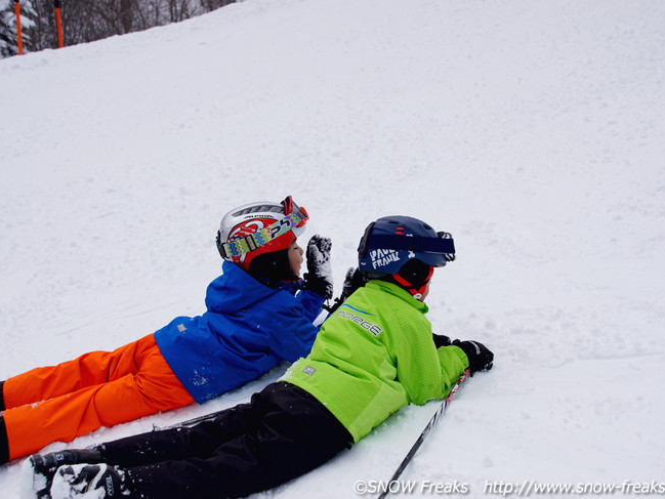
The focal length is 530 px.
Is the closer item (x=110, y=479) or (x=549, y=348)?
(x=110, y=479)

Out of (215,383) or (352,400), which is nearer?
(352,400)

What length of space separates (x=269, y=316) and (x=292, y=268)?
442mm

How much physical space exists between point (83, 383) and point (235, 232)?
55.2 inches

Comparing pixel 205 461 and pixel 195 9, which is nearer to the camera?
pixel 205 461

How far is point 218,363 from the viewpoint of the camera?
3447 millimetres

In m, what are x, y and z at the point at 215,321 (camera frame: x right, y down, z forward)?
(-0.78, 0.48, 3.57)

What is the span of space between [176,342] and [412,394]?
1.56m

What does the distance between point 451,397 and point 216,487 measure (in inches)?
55.0

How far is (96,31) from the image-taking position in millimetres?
33128

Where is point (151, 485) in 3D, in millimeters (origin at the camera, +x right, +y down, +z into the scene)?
(-822, 1069, 2419)

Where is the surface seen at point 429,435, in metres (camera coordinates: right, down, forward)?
(0.50, 0.95, 2.70)

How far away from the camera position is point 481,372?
3338mm

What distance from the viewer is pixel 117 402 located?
3.28 metres

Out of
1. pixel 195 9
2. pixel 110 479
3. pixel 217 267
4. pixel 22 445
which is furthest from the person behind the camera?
pixel 195 9

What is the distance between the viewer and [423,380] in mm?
2927

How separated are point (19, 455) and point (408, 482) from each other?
2139mm

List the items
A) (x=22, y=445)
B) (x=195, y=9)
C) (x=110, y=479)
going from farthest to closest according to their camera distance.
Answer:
(x=195, y=9) → (x=22, y=445) → (x=110, y=479)

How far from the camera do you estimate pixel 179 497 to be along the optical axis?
2409mm

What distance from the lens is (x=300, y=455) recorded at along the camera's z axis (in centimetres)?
256

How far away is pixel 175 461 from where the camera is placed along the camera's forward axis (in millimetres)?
2539

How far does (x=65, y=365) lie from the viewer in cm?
351

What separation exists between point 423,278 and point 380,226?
15.9 inches
